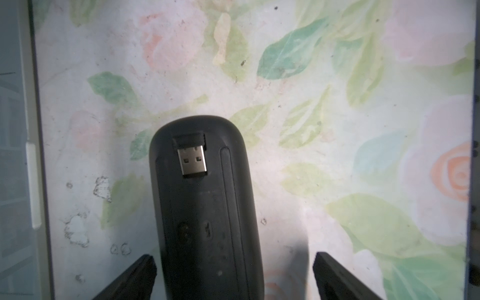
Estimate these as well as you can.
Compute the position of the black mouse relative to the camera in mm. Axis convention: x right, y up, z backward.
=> (-13, -27, -81)
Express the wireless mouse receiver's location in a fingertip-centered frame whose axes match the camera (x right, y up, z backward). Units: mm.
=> (-20, 50, 14)
